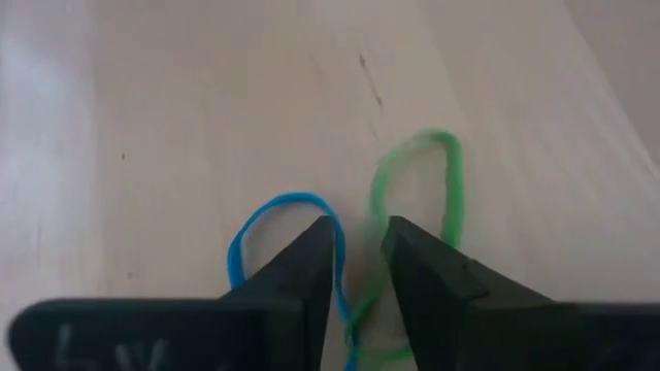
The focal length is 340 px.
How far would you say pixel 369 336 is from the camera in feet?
0.300

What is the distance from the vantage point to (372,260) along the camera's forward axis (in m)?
0.095

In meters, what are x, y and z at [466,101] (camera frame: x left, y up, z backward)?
(-0.044, 0.026, -0.107)

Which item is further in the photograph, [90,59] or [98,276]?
[90,59]

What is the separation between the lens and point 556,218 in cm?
9.5

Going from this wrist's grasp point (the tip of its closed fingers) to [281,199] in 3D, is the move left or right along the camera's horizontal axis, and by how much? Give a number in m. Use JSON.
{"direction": "left", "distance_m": 0.025}

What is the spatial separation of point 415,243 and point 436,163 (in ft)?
0.084

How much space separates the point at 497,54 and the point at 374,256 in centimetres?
7.8

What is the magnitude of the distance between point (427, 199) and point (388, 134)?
2.3 centimetres

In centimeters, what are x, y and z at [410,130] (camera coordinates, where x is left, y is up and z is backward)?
(-2.5, 1.6, -10.3)

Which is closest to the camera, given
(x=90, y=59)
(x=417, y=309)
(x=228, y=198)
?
(x=417, y=309)

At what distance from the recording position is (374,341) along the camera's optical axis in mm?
91

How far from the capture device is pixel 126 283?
0.109 m

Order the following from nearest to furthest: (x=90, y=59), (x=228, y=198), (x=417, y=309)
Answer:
(x=417, y=309) → (x=228, y=198) → (x=90, y=59)

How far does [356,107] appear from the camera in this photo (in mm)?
112

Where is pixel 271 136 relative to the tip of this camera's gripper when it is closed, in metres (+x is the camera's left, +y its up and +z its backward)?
(0.030, 0.034, -0.004)

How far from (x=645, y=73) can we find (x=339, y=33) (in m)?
0.096

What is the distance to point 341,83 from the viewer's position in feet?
0.378

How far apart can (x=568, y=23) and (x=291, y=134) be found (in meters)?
0.098

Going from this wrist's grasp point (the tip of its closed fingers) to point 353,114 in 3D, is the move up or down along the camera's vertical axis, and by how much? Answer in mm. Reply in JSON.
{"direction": "up", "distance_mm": 41}

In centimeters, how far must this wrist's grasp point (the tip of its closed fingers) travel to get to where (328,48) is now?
6.8

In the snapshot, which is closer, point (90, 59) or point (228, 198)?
point (228, 198)

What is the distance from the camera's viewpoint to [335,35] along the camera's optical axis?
120mm

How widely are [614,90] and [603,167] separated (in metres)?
0.025

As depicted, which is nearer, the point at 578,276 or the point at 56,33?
the point at 578,276

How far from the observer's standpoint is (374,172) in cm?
10.1

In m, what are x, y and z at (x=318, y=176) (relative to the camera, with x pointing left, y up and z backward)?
(0.003, 0.002, -0.103)
